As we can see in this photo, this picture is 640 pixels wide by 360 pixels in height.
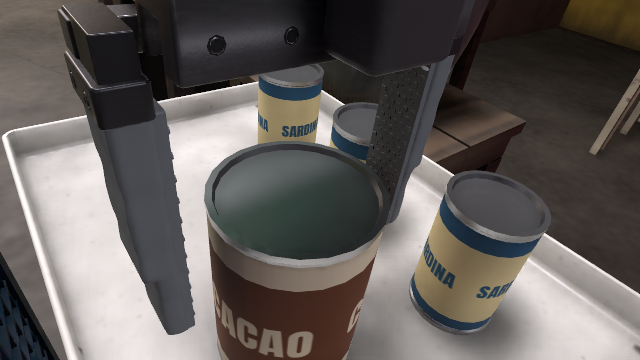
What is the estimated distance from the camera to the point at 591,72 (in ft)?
11.773

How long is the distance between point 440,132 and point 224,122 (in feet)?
0.982

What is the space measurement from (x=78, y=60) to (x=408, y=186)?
0.308 meters

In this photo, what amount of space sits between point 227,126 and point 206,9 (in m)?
0.344

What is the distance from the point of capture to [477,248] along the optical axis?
209mm

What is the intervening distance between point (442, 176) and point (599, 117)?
310.9 centimetres

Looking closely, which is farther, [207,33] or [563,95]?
[563,95]

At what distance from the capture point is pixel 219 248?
0.521 feet

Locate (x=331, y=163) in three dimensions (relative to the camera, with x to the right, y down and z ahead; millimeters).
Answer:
(6, -8, 197)

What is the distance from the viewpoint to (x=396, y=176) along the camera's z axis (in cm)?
20.3

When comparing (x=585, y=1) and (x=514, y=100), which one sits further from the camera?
(x=585, y=1)

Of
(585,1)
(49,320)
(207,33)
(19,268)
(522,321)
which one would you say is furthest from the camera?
(585,1)

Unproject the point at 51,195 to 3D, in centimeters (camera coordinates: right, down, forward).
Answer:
(-21.0, 1.2, 31.0)

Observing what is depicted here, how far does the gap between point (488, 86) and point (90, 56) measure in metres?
3.322

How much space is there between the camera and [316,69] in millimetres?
348

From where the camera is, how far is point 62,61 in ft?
8.493

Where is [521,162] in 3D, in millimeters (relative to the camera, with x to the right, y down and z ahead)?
(1114, -97, 2195)

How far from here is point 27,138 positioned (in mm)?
337

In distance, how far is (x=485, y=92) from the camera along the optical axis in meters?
2.943

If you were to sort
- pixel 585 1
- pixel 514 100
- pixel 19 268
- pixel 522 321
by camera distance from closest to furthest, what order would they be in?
pixel 522 321 < pixel 19 268 < pixel 514 100 < pixel 585 1

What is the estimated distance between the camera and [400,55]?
0.099 meters

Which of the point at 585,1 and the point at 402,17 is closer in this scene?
the point at 402,17

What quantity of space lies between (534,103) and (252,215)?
3.195 m
